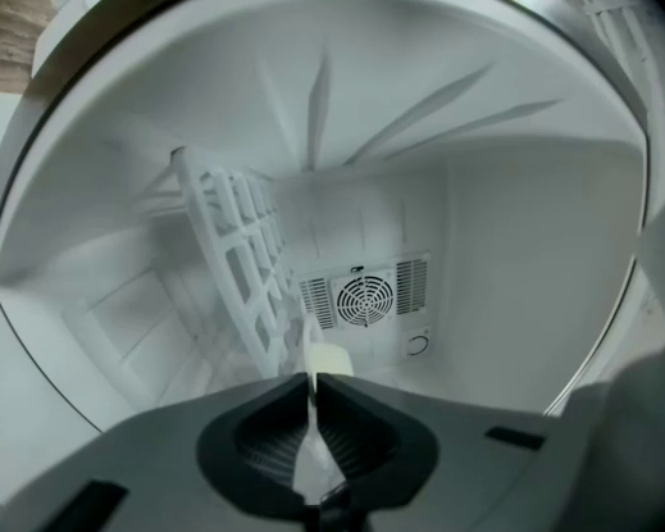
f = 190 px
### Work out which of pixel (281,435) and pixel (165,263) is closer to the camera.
pixel (281,435)

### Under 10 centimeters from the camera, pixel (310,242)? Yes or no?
No

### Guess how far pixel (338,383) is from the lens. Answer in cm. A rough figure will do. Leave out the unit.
9

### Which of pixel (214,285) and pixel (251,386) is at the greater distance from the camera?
pixel (214,285)

